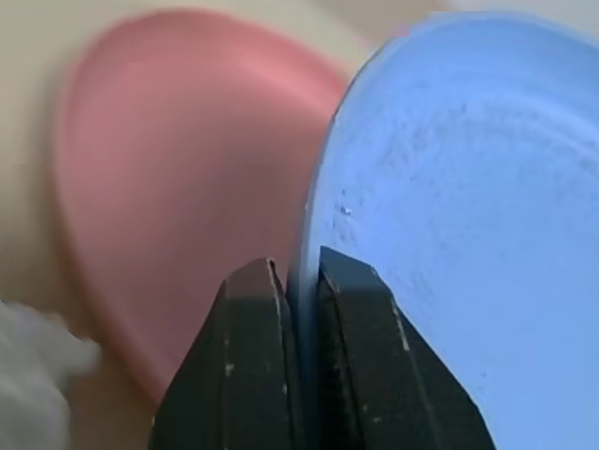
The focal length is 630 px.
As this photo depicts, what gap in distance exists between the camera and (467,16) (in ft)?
0.513

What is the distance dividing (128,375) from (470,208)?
94mm

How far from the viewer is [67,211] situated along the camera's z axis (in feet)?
0.585

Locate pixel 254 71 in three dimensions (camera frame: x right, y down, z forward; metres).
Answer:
(-0.021, -0.069, 0.285)

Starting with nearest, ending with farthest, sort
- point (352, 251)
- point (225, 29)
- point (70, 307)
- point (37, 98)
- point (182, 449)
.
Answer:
point (182, 449)
point (352, 251)
point (70, 307)
point (37, 98)
point (225, 29)

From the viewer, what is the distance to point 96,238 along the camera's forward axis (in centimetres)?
17.6

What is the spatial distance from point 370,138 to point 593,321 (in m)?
0.078

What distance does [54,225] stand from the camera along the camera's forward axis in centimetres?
17.3

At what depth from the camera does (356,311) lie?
0.248 feet

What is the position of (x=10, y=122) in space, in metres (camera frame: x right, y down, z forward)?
(-0.090, -0.032, 0.186)

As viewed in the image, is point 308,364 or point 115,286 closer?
point 308,364

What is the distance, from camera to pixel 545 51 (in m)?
0.176

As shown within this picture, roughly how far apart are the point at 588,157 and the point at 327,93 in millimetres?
153

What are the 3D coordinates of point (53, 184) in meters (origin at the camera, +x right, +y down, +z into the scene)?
(-0.074, -0.012, 0.182)

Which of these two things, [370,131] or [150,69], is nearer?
[370,131]

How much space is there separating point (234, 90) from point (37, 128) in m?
0.100

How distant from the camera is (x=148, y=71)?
23.5 cm

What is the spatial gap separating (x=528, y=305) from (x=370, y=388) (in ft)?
0.326

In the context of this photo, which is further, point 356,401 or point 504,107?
point 504,107

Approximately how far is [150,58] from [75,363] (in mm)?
143

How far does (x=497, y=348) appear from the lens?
14.2cm

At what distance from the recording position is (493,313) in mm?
146

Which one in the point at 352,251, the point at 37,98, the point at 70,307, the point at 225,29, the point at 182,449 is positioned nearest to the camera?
the point at 182,449
